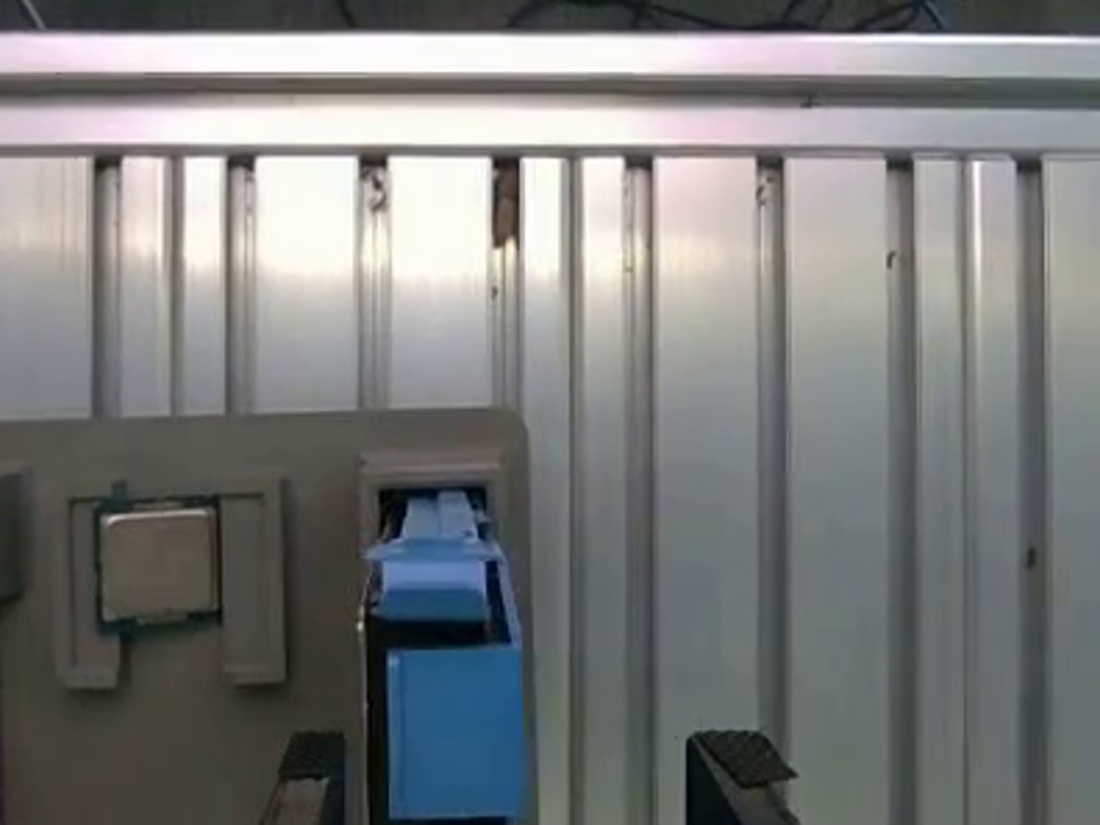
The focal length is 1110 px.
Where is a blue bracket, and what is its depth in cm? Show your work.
Location: (445, 604)
Endpoints: (388, 662), (520, 651)
Size in the image = √((520 - 388)² + (662 - 651)²) = 132 px
Actual size ≈ 2.1 cm
Depth = focal length × actual size / size in the image = 1110 × 2.1 / 132 = 17.7 cm
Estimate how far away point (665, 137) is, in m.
0.334
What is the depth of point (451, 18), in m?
1.182
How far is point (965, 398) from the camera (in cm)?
33.6
